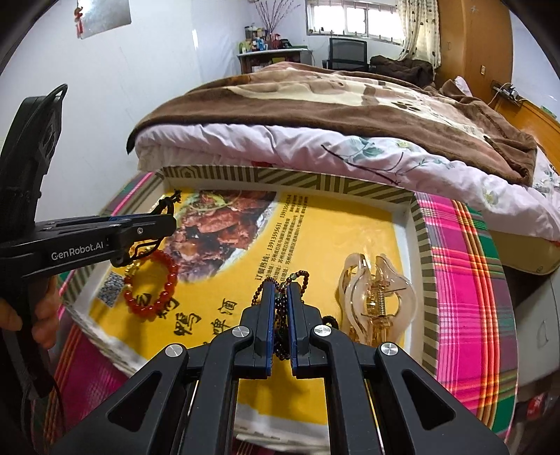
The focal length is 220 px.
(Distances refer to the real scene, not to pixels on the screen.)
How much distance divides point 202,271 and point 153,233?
0.058 metres

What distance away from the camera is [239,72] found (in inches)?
74.92

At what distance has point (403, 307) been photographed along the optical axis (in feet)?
0.348

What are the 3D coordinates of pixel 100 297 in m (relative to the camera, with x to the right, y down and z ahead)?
(-0.198, 0.070, 0.171)

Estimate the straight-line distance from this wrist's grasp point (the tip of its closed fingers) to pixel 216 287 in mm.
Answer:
70

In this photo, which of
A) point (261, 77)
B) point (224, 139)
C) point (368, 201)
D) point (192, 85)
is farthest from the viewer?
point (192, 85)

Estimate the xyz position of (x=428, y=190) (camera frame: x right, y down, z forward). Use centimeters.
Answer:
(34.1, -10.1, 39.4)

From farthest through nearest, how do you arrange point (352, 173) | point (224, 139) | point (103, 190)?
point (103, 190) → point (224, 139) → point (352, 173)

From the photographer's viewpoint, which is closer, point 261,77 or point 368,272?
point 368,272

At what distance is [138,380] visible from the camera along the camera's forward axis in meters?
0.044

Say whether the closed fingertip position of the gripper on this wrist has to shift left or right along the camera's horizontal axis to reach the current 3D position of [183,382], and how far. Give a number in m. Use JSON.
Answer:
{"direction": "left", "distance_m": 0.032}

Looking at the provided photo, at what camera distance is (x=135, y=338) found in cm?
14.3

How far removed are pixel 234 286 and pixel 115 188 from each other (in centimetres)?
141.4

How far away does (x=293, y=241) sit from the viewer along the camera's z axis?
0.658 feet

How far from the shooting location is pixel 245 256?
0.193m

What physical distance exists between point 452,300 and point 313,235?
154 mm

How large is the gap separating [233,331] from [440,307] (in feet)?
0.580

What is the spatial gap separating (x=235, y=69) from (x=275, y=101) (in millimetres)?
1846

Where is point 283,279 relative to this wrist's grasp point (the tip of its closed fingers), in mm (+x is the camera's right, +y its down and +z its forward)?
(3, 0, 45)

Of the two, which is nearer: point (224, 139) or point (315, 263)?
point (315, 263)

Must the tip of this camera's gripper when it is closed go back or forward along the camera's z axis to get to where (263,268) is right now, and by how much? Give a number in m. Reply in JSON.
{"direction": "forward", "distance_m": 0.054}

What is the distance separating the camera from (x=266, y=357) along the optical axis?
67 mm

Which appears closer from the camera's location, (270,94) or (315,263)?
(315,263)

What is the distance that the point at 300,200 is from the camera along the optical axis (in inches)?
9.37

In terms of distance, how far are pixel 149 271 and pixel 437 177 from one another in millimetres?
543

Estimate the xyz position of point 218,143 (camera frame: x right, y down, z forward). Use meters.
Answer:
(-0.161, -0.248, 0.531)

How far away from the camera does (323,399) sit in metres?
0.112
